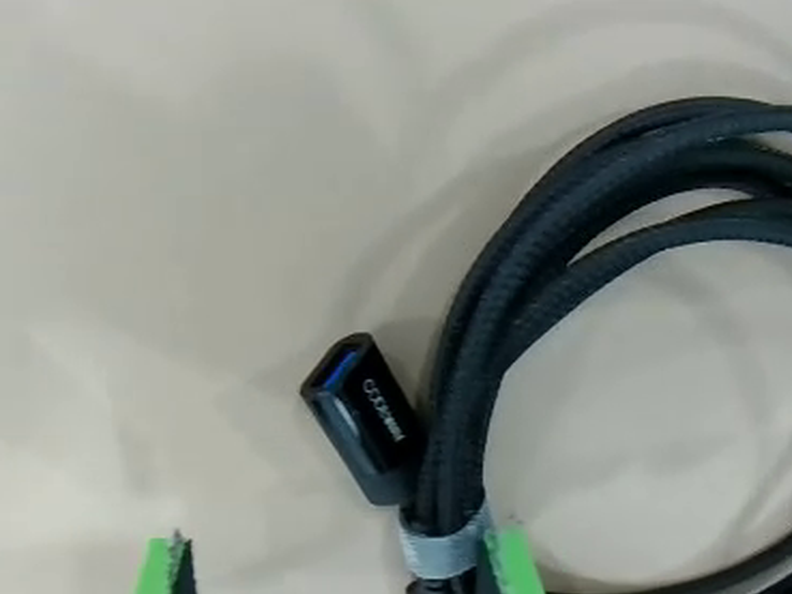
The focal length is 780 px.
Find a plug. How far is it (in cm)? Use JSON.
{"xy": [361, 414], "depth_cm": 14.0}
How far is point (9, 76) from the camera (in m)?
0.129
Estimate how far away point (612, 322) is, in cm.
14.9
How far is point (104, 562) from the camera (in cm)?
17.3
